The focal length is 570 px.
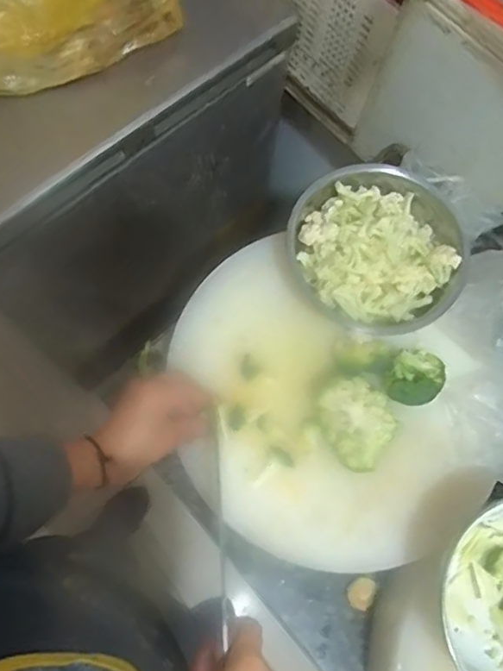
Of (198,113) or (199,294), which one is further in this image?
(198,113)

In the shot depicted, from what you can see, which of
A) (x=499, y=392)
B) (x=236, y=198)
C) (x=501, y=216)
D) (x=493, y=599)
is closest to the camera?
(x=493, y=599)

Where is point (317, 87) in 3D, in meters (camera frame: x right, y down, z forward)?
(0.101, -0.384, 0.873)

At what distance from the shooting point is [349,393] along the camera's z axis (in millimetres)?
584

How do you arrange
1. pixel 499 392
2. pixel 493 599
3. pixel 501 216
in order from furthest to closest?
pixel 501 216 > pixel 499 392 > pixel 493 599

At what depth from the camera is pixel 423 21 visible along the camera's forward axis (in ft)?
2.149

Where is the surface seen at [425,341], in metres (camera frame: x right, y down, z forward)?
(0.203, 0.006, 0.681)

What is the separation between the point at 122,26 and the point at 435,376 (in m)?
0.553

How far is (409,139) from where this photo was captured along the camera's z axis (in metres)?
0.805

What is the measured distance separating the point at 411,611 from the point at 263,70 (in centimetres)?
71.7

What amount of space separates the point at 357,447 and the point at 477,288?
21.9 centimetres

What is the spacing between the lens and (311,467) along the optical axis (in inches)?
22.83

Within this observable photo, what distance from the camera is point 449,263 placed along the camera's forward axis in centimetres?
60.0

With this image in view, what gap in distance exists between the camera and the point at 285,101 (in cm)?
97.6

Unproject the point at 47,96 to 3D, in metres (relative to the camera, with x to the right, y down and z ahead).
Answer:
(-0.269, -0.315, 0.727)

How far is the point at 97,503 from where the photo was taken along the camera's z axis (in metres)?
1.372

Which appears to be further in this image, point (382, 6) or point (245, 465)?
point (382, 6)

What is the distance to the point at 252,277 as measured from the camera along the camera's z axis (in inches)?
25.31

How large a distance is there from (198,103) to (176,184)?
15.0 cm

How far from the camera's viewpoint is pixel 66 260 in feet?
2.661

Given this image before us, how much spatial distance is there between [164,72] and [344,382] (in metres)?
0.488

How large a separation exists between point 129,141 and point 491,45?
0.436 metres
